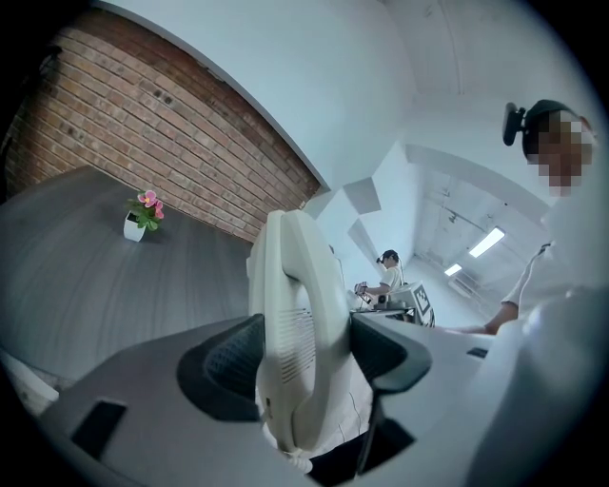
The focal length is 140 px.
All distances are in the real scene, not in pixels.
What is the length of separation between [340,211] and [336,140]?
1.672ft

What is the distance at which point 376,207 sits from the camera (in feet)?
3.661

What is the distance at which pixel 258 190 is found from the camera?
33.31 inches

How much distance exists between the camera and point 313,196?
1.090 meters

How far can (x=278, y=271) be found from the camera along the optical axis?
0.320ft

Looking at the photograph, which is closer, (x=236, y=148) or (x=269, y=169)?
(x=236, y=148)

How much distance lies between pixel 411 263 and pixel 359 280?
3.187 meters

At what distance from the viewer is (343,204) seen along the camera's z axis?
41.73 inches

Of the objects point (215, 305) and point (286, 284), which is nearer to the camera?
point (286, 284)

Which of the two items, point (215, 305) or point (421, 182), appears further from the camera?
point (421, 182)

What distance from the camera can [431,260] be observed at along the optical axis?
12.886 feet

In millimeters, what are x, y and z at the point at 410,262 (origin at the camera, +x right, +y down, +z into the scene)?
(3789, 689, 4479)

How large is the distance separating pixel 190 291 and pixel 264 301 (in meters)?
0.398

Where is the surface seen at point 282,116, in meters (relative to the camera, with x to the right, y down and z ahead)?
(-0.114, -0.625, 0.562)

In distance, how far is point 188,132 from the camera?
0.468m

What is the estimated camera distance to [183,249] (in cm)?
44.2

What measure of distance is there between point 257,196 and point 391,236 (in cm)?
217.8

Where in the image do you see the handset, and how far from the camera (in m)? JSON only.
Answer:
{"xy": [295, 332], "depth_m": 0.091}
